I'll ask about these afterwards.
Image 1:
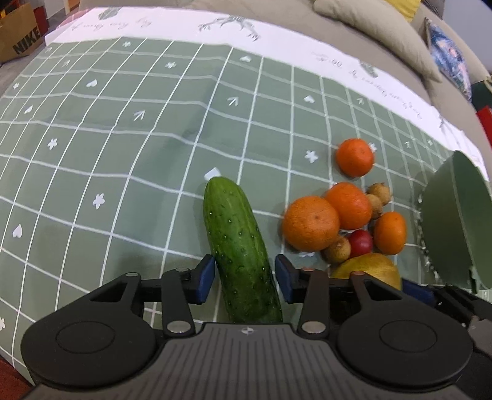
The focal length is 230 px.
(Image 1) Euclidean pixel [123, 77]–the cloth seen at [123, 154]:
0.121 m.
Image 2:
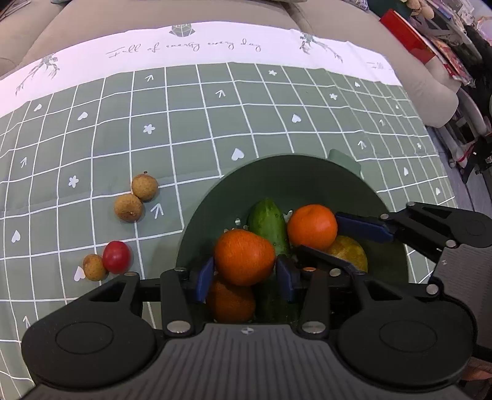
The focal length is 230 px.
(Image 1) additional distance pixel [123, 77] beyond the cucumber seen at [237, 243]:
0.072 m.
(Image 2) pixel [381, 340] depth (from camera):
0.046 m.
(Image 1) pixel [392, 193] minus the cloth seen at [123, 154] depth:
0.059 m.
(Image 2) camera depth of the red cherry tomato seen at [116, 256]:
0.169 m.
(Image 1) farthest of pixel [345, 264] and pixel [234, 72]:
Pixel [234, 72].
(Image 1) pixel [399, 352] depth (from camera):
0.041 m.
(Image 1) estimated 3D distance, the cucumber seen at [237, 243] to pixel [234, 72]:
0.223 m.
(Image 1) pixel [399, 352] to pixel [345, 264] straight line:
0.122 m.
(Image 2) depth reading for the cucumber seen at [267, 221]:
0.191 m.
